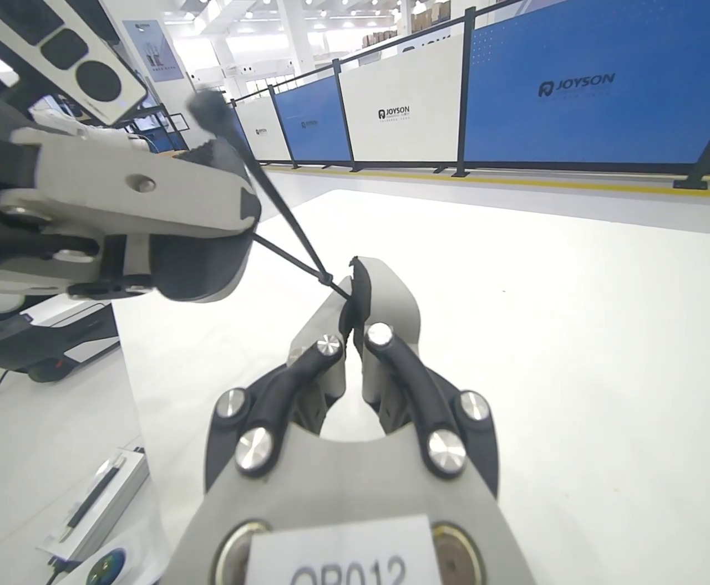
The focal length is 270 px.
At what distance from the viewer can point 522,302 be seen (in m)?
0.28

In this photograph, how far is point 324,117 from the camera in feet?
9.41

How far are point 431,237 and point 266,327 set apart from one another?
286 millimetres

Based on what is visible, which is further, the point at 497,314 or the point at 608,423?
the point at 497,314

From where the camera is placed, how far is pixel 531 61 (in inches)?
63.49

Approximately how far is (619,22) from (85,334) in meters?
3.16

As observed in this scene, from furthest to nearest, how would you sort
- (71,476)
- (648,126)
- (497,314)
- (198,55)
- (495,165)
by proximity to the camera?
(198,55) → (495,165) → (648,126) → (71,476) → (497,314)

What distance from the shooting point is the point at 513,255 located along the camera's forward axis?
0.34 m

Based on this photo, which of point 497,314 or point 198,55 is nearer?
point 497,314

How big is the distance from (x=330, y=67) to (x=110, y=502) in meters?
3.39

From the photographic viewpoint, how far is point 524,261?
32.8cm

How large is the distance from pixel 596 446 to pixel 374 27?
22.803ft

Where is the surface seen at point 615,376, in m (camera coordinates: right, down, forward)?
(0.207, 0.078, 0.203)

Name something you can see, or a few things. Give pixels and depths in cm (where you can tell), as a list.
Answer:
- black zip tie [325,278]
- flat white box [94,498]: 74.4 cm

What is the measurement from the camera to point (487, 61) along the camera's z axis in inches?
68.79

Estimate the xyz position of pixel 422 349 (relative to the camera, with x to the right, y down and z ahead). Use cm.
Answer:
(6.5, 7.0, 25.6)

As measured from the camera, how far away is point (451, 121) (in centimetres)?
210.0

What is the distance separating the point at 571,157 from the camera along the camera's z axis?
176.8 cm
